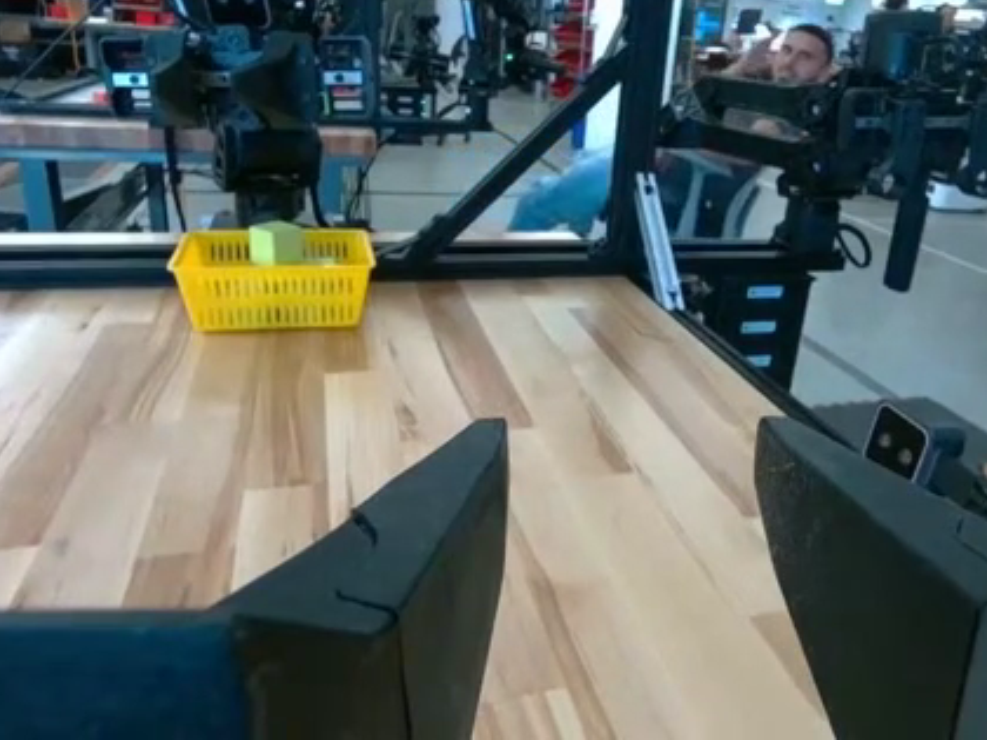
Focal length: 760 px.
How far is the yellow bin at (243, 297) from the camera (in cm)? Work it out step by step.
True size ≈ 14.2 cm
Edges: (177, 280), (367, 280)
Apparent size = 367 - 177 = 190 px
Depth = focal length × true size / apparent size = 760 × 14.2 / 190 = 56.8 cm
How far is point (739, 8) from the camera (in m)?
4.191
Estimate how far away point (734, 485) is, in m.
0.459
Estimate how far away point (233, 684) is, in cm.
3.6
